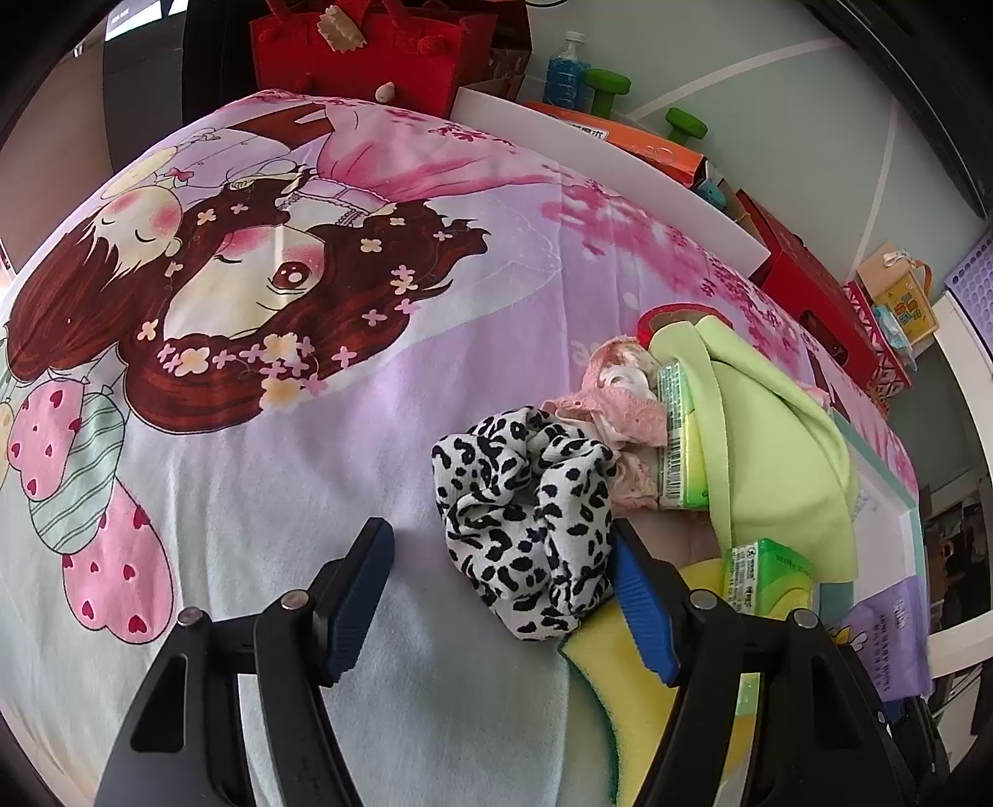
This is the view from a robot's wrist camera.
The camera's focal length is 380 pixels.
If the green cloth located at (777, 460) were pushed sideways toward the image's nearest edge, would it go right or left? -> right
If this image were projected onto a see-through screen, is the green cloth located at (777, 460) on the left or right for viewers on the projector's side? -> right
